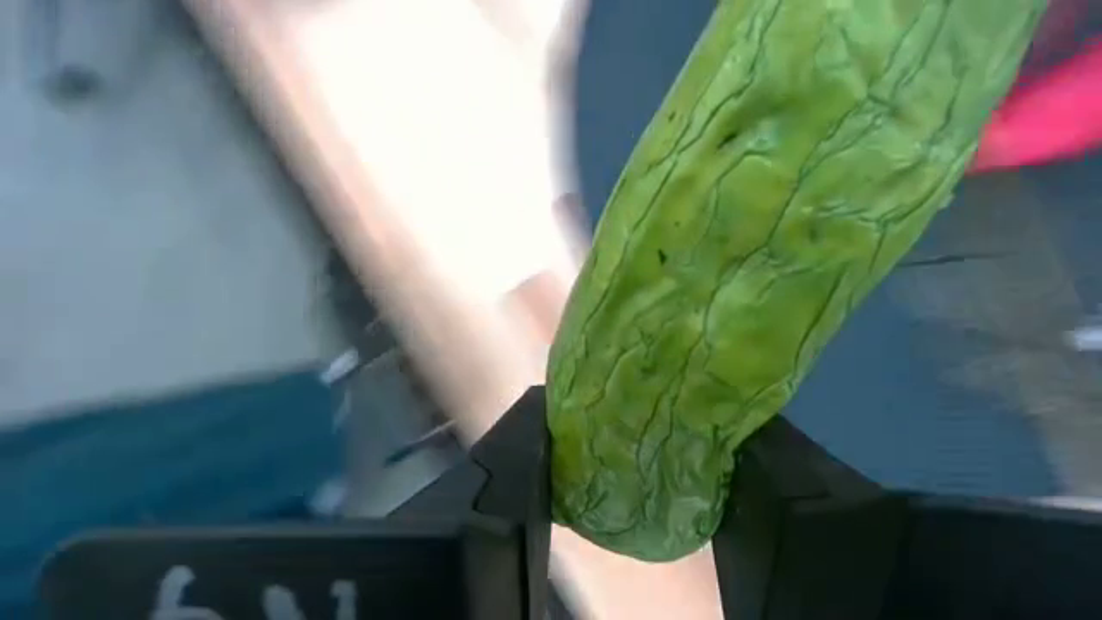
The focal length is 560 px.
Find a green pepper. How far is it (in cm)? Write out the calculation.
Pixel: (758, 259)
Endpoints: (629, 161), (863, 297)
Size in the image = √((863 - 629)² + (297 - 161)²) = 271 px
Real size ≈ 3.5 cm
Depth = focal length · real size / size in the image = 560 · 3.5 / 271 = 7.2 cm
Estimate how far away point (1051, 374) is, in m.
0.255
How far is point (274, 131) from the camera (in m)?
0.328
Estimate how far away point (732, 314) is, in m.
0.070
